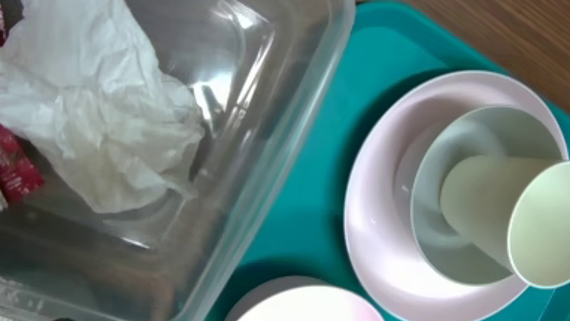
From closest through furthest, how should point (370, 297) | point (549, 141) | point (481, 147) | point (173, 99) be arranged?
point (173, 99), point (549, 141), point (481, 147), point (370, 297)

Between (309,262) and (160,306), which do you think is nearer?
(160,306)

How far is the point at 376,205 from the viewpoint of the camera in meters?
0.331

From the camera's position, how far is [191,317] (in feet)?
0.699

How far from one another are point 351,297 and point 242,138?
120mm

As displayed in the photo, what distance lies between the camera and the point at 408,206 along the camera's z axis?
0.327 metres

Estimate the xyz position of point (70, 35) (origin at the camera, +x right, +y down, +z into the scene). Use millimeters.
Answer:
(-105, -61, 247)

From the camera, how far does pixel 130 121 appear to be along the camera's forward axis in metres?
0.264

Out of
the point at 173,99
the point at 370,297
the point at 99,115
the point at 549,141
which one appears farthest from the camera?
the point at 370,297

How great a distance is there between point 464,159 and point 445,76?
6.0cm

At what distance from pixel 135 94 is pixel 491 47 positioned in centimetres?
24.9

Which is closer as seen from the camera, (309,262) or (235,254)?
(235,254)

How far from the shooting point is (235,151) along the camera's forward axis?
1.008 feet

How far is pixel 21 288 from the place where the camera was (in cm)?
20.2

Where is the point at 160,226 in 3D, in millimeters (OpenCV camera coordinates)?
(-76, 41, 304)

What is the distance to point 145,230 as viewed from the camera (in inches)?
11.90

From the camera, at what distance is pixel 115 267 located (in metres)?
0.298

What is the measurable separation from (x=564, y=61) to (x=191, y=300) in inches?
13.02

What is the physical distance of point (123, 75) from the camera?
26.1cm

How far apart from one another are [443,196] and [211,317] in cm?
17.6

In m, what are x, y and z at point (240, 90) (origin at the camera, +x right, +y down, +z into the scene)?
(-0.027, -0.043, 0.305)

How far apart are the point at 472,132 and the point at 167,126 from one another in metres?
0.197
